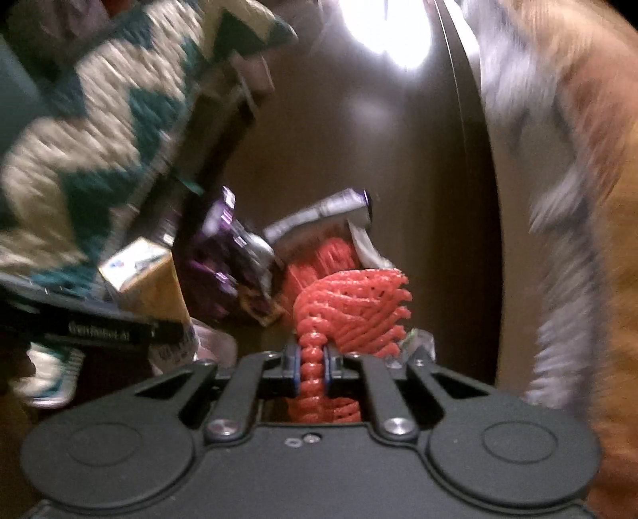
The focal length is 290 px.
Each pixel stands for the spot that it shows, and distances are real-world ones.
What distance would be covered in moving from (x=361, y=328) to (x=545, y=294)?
16.3 cm

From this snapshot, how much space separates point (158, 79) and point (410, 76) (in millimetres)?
646

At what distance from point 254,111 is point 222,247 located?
0.410m

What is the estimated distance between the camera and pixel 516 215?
0.806 feet

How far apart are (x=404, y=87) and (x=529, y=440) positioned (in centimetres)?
79.9

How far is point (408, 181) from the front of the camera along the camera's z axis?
52.4 centimetres

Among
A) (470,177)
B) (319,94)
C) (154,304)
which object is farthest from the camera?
(319,94)

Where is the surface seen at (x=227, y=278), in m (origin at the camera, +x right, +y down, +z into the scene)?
(-0.121, 0.010, 0.415)

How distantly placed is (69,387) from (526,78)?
579 millimetres

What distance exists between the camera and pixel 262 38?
1.513ft

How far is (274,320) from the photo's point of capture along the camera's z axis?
455 mm

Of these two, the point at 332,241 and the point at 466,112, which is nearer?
the point at 332,241

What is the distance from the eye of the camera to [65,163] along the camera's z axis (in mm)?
214

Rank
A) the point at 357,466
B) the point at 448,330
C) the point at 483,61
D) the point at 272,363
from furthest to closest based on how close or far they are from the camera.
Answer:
the point at 448,330
the point at 483,61
the point at 272,363
the point at 357,466

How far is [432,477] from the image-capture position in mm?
41

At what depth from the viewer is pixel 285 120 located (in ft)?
2.065

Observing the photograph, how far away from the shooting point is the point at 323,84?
26.49 inches

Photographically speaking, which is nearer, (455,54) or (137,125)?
(137,125)

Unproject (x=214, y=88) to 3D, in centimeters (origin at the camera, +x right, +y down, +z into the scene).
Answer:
(-19.3, -36.2, 48.9)

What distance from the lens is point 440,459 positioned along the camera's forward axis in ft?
0.145

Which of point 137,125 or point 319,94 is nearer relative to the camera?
point 137,125

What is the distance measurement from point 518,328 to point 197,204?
0.516 m

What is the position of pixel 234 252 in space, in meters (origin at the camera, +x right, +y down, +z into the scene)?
(-0.109, -0.027, 0.413)
